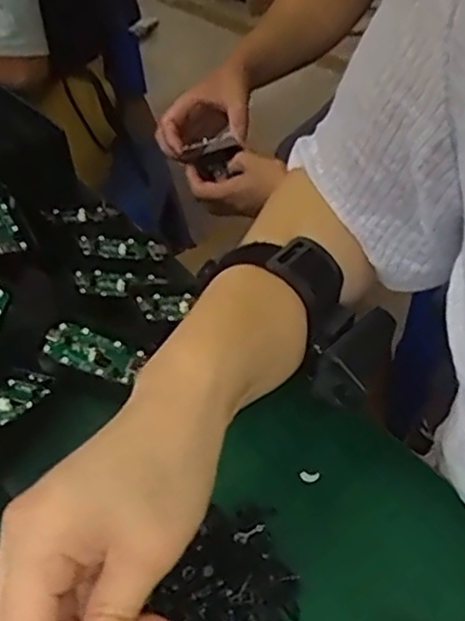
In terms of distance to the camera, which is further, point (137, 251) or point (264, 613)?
point (137, 251)

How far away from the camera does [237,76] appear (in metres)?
0.792

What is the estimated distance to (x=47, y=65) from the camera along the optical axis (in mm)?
946

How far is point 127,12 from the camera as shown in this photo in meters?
1.580

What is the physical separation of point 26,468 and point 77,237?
19.9 cm

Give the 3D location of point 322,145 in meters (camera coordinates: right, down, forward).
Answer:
(0.048, -0.086, 0.358)

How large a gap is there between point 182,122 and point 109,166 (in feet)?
1.193

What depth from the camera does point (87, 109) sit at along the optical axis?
3.376 ft

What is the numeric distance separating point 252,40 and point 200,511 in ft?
2.242

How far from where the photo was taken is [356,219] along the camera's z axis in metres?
0.349

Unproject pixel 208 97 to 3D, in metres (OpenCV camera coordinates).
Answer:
(-0.027, -0.257, 0.845)

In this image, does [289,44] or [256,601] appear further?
[289,44]

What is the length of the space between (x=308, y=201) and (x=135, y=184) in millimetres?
888

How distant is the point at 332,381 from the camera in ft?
1.034

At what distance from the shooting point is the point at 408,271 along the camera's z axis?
351 millimetres

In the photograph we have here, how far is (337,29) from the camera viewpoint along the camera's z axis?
886 mm

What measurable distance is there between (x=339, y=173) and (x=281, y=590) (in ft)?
0.677

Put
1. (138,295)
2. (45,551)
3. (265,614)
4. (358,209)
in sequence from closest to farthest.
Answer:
1. (45,551)
2. (265,614)
3. (358,209)
4. (138,295)

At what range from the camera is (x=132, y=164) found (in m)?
1.210

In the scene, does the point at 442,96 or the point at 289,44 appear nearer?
the point at 442,96

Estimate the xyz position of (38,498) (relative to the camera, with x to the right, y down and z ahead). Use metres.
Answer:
(-0.069, 0.068, 0.241)

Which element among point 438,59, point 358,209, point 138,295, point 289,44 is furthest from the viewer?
point 289,44

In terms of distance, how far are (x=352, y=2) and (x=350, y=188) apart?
0.631 meters
